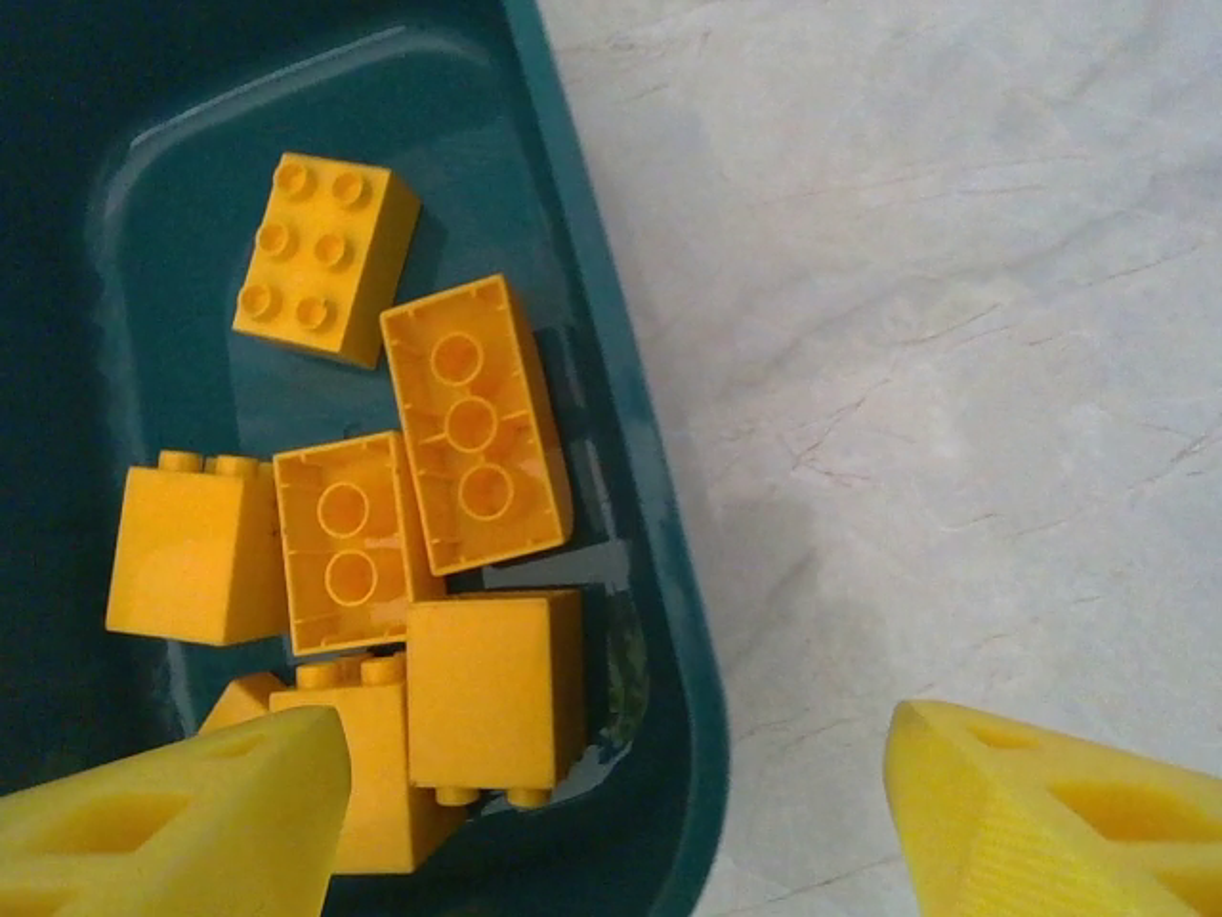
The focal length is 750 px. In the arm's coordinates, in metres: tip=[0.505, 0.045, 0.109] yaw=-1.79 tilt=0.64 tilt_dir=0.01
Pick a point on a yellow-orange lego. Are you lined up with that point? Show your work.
Yellow-orange lego: at (489, 476)
Spot straight below the gripper: (675, 665)
Gap right in the picture ≈ -0.039 m
Gap up in the picture ≈ 0.043 m
Picture right, in the arm's axes = (cos(yaw), sin(yaw)) = (cos(-1.79), sin(-1.79)) = (-0.217, -0.976)
Picture up, in the arm's axes = (-sin(yaw), cos(yaw)) = (0.976, -0.217)
Move = gap right * picture right + gap up * picture up = -0.039 * (-0.217, -0.976) + 0.043 * (0.976, -0.217) = (0.050, 0.029) m
Goal = tip + move = (0.505, 0.045) + (0.050, 0.029) = (0.555, 0.074) m
Length of the move = sqrt(0.050^2 + 0.029^2) = 0.058 m
Lined up (within 0.02 m)? 0.058 >= 0.02, so no
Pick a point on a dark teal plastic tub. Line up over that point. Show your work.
Dark teal plastic tub: at (149, 115)
Spot straight below the gripper: (675, 665)
Gap right in the picture ≈ -0.147 m
Gap up in the picture ≈ 0.153 m
Picture right, in the arm's axes = (cos(yaw), sin(yaw)) = (cos(-1.79), sin(-1.79)) = (-0.217, -0.976)
Picture up, in the arm's axes = (-sin(yaw), cos(yaw)) = (0.976, -0.217)
Move = gap right * picture right + gap up * picture up = -0.147 * (-0.217, -0.976) + 0.153 * (0.976, -0.217) = (0.181, 0.110) m
Goal = tip + move = (0.505, 0.045) + (0.181, 0.110) = (0.686, 0.155) m
Length of the move = sqrt(0.181^2 + 0.110^2) = 0.212 m
Lined up already (within 0.02 m)? 0.212 >= 0.02, so no
